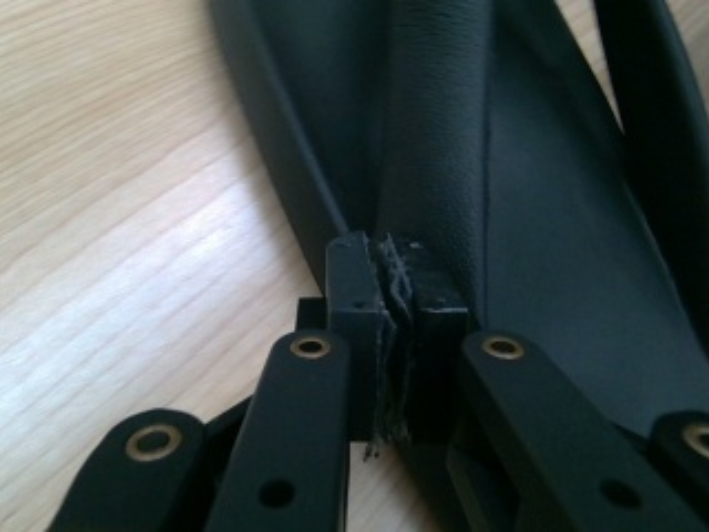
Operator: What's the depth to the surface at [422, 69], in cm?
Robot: Roughly 10.1 cm
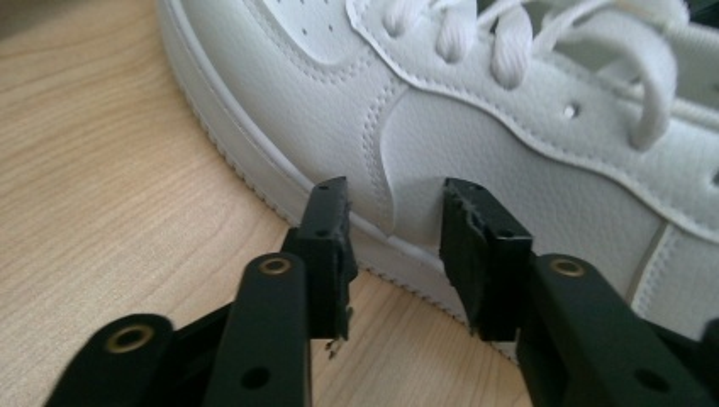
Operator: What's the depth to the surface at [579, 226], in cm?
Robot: Roughly 9.2 cm
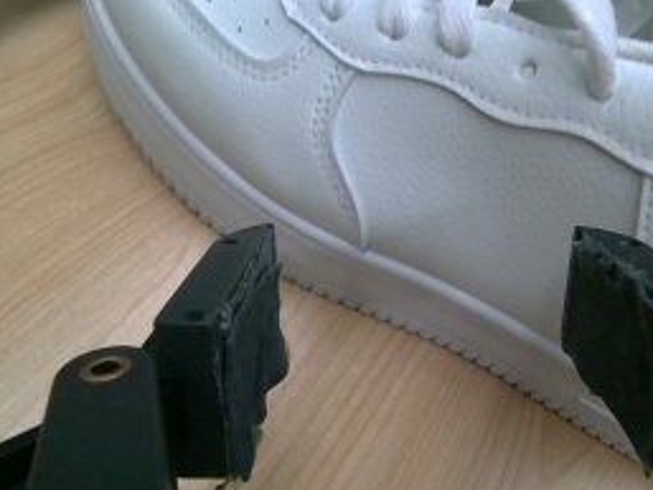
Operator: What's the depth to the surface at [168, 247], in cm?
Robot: Roughly 17.2 cm
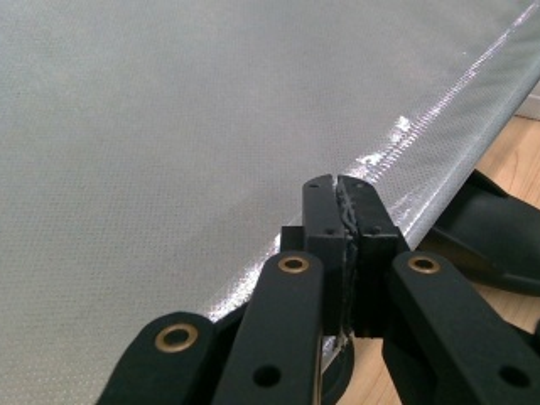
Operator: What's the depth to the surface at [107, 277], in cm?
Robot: Roughly 11.1 cm
